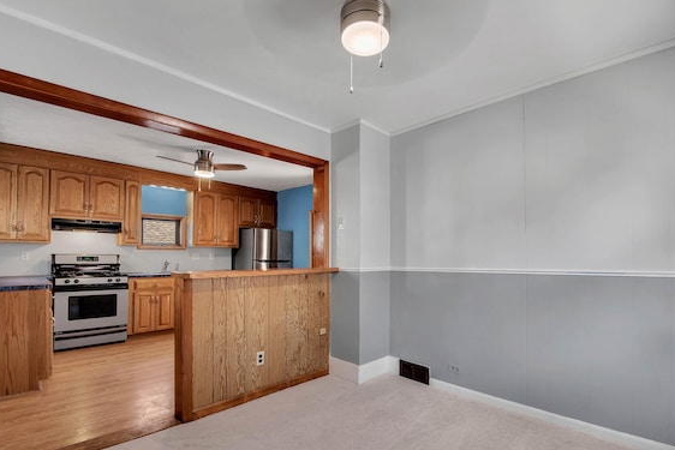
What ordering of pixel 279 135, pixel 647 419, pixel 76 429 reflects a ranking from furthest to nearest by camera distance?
pixel 279 135, pixel 76 429, pixel 647 419

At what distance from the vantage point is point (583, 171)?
7.79 feet

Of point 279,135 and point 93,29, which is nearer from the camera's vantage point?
point 93,29

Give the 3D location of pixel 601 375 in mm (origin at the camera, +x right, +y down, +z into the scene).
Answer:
(1718, 979, 2198)

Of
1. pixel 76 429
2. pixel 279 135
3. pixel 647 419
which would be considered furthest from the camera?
pixel 279 135

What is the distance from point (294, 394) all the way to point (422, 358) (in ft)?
3.90

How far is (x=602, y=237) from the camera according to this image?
226cm

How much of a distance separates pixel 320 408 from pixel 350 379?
0.64 metres

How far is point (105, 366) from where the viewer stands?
149 inches

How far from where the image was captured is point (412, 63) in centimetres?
238

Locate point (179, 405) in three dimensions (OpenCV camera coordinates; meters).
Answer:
(-1.12, 1.29, 2.53)

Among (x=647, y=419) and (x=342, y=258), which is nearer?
(x=647, y=419)

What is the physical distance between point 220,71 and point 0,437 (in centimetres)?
279

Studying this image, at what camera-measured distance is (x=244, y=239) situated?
247 inches

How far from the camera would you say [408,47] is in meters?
2.21

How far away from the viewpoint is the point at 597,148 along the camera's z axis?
7.61 ft

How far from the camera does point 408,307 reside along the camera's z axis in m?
3.37

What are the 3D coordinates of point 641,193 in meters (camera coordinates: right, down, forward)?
(1.91, -0.19, 2.14)

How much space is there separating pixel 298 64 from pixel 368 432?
2510 mm

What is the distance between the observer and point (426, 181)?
3304 mm

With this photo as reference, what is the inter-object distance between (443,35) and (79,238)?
206 inches

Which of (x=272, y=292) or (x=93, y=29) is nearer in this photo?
(x=93, y=29)

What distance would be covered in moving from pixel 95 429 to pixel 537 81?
13.0 feet
